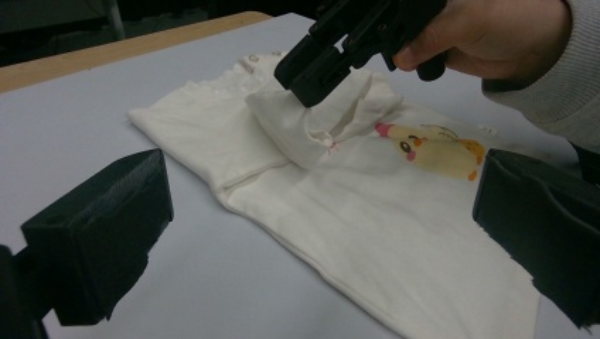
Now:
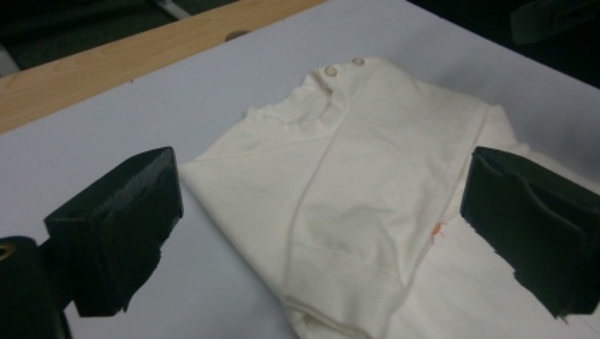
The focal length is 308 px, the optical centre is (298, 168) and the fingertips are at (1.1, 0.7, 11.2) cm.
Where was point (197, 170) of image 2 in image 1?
[145, 116]
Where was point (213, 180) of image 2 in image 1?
[157, 120]
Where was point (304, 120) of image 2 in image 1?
[232, 87]
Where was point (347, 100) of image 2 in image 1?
[266, 76]
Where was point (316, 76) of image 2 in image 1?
[242, 63]
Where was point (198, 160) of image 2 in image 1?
[146, 110]
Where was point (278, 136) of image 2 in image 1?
[210, 96]
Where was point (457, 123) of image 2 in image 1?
[350, 83]
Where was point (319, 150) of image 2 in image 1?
[243, 103]
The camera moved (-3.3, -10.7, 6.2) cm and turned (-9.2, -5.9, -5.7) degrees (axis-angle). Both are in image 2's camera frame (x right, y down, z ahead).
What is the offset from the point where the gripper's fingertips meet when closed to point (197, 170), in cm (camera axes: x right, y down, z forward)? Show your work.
In image 1: (145, 116)
Lens distortion: small
With the camera's turn undone = (145, 116) rotated by (9.2, 5.9, 5.7) degrees = (185, 53)
Disparity in y = 53 − 170 = -117 px
Pixels from centre = 53 − 168 = -115 px
Depth = (focal length × move down − pixels from centre × move ahead) / disparity = (308 × (-10.7) − (-115) × 6.2) / (-117) = (-3295.6 − (-713)) / (-117) = -2582.6 / (-117) = 22.1 cm
Right of the camera = (x − centre x) × depth / focal length = (197 − 298) × 22.1 / 308 = -7.2 cm
Down from the camera = (y − centre y) × depth / focal length = (170 − 168) × 22.1 / 308 = 0.1 cm
From the fingertips = (right, down, depth) − fingertips = (-7.2, 0.1, 22.1) − (1.1, 0.7, 11.2) = (-8.3, -0.6, 10.9) cm
Would closing now pinch that exact spot? no
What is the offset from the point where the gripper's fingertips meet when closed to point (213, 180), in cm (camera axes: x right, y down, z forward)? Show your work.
In image 1: (157, 120)
Lens distortion: small
With the camera's turn undone = (157, 120) rotated by (9.2, 5.9, 5.7) degrees = (197, 58)
Disparity in y = 58 − 180 = -122 px
Pixels from centre = 58 − 168 = -110 px
Depth = (focal length × move down − pixels from centre × move ahead) / disparity = (308 × (-10.7) − (-110) × 6.2) / (-122) = (-3295.6 − (-682)) / (-122) = -2613.6 / (-122) = 21.4 cm
Right of the camera = (x − centre x) × depth / focal length = (213 − 298) × 21.4 / 308 = -5.9 cm
Down from the camera = (y − centre y) × depth / focal length = (180 − 168) × 21.4 / 308 = 0.8 cm
From the fingertips = (right, down, depth) − fingertips = (-5.9, 0.8, 21.4) − (1.1, 0.7, 11.2) = (-7.0, 0.1, 10.2) cm
Would closing now pinch that exact spot? no
